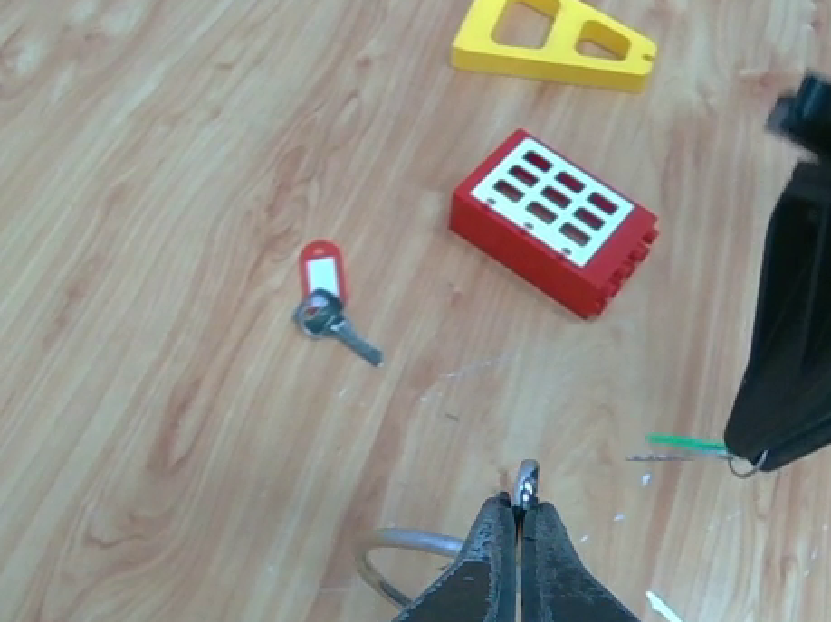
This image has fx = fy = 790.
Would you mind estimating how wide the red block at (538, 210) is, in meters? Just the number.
0.068
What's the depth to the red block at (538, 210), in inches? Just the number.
16.5
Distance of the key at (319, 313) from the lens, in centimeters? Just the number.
40.5
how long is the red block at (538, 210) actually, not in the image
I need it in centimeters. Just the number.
10.3
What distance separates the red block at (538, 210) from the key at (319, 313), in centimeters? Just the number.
12.8
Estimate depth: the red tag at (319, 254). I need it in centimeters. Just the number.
42.2
